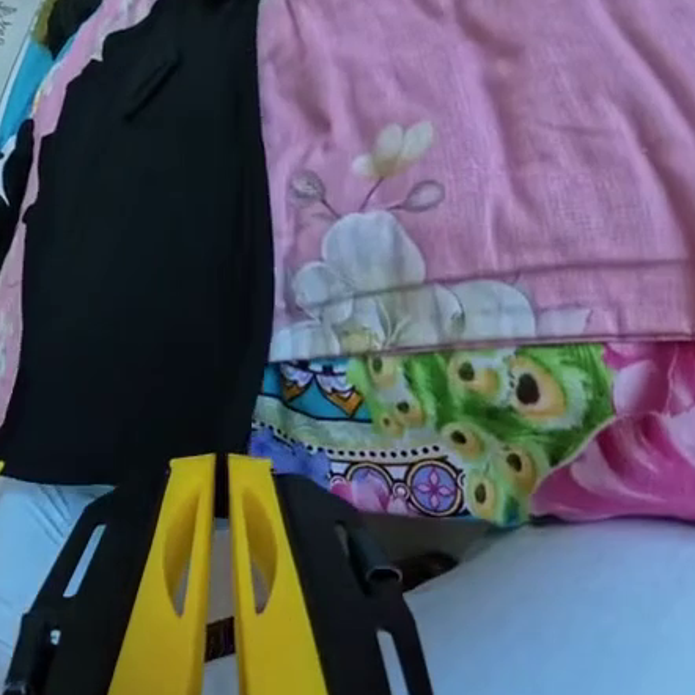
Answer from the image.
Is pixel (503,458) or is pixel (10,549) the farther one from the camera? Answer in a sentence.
Of pixel (503,458) and pixel (10,549), the one sitting further away is pixel (10,549).
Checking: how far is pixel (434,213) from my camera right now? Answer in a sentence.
As far as I can tell, pixel (434,213) is 7.6 in from the camera.
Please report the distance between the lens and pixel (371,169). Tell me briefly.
The picture puts pixel (371,169) at a depth of 8.5 in.
